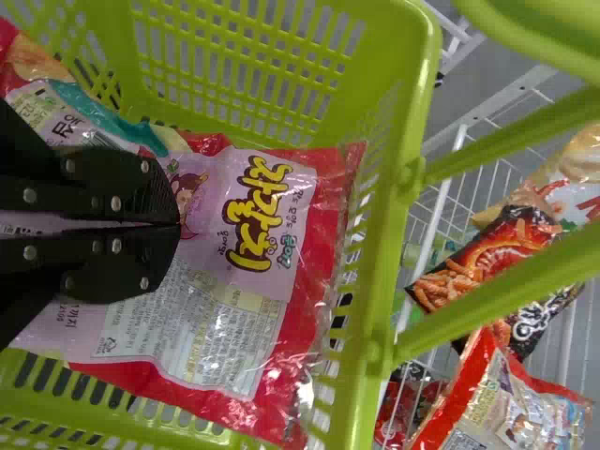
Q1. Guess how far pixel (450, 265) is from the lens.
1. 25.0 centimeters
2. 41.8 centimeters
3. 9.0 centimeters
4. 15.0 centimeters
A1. 2

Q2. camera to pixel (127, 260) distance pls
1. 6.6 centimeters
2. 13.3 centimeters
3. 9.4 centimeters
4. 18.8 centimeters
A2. 2

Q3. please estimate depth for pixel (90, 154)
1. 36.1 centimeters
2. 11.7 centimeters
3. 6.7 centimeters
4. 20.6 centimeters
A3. 2

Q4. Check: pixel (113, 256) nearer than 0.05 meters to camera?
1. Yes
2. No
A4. 2

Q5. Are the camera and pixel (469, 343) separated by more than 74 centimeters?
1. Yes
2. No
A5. 2

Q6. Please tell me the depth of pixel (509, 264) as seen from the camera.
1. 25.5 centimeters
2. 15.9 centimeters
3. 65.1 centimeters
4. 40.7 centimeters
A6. 4

